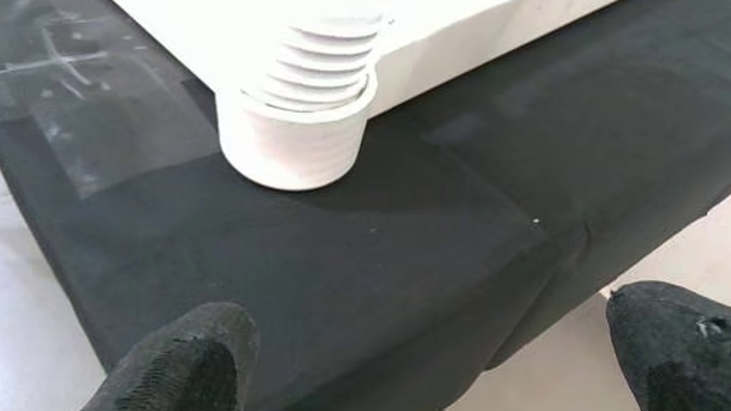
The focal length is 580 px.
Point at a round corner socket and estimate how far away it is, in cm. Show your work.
Location: (284, 149)
Endpoints: (220, 146), (366, 125)
Span in pixels = √((366 - 220)² + (146 - 125)²) = 148 px
True span ≈ 6.1 cm
Depth = focal length · true span / span in pixels = 580 · 6.1 / 148 = 23.9 cm
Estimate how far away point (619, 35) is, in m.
0.396
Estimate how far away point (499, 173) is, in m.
0.288
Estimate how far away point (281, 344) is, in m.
0.202
